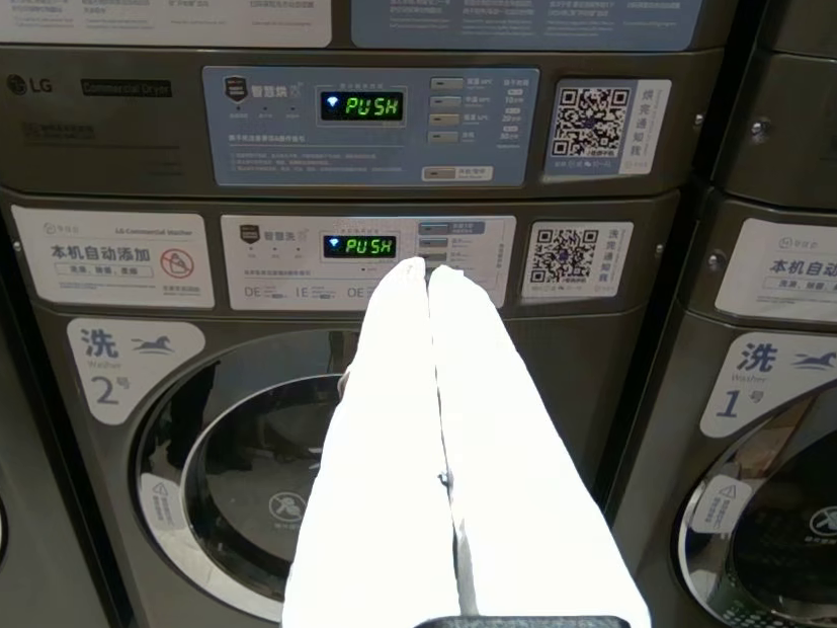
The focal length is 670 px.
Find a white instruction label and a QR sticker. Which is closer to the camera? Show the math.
White instruction label: pixel (813, 271), depth: about 65.0 cm
QR sticker: pixel (588, 118), depth: about 58.6 cm
Comparison: 58.6 < 65.0
Closer to the camera: QR sticker
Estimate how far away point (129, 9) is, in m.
0.523
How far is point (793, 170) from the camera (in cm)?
60.0
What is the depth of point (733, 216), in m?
0.647
